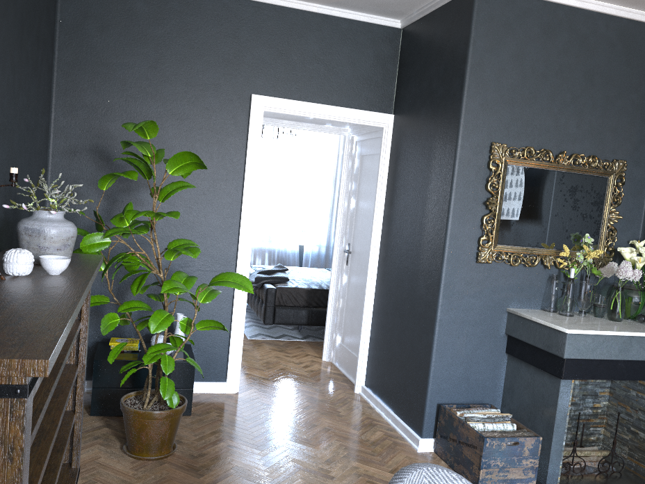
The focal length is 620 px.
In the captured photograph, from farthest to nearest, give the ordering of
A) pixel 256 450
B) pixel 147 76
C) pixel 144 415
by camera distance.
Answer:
pixel 147 76 > pixel 256 450 > pixel 144 415

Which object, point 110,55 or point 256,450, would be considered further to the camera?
point 110,55

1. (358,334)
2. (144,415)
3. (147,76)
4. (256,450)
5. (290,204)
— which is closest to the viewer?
(144,415)

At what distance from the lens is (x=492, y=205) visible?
3.94 meters

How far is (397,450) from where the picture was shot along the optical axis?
3.97m

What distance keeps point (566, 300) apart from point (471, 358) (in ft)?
2.35

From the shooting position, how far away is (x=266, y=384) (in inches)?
199

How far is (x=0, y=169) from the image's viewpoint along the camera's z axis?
2873 millimetres

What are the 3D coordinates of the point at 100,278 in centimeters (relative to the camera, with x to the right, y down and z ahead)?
(-160, 26, 444)

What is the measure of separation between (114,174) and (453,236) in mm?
2068

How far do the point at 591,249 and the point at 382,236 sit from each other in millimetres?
1549

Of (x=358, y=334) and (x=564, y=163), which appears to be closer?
(x=564, y=163)

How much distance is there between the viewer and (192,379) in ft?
13.6

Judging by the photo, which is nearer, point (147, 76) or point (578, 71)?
point (578, 71)

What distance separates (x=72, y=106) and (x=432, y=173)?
2514 millimetres

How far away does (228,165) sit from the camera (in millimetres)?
4607

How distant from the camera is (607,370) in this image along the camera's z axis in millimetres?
3637

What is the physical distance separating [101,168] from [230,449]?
214 cm

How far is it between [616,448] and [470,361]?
4.09ft

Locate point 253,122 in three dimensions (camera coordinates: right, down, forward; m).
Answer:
(-0.51, -0.88, 4.59)

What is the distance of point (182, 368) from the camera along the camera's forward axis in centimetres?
413

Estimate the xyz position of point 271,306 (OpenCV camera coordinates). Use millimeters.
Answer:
(-548, 690, 6589)

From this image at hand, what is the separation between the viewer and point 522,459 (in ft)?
11.6
